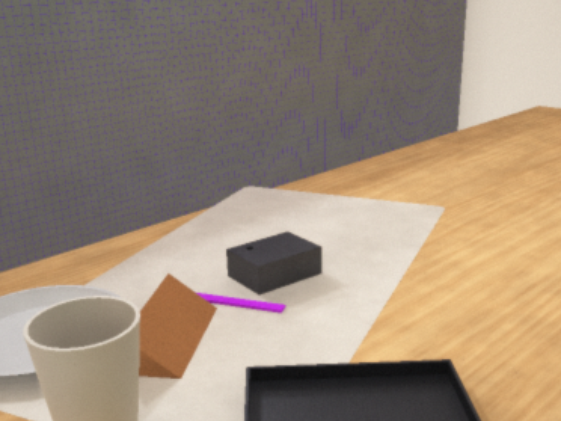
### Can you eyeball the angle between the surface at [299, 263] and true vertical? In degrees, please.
1

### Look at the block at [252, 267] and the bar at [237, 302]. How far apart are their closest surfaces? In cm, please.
2

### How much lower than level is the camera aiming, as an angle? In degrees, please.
19

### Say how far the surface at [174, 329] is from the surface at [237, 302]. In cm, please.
10

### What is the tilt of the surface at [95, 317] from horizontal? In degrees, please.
83

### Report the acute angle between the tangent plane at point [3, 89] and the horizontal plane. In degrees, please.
90

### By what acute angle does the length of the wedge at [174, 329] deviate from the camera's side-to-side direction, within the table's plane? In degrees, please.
81

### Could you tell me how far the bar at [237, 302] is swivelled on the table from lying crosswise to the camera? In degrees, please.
19

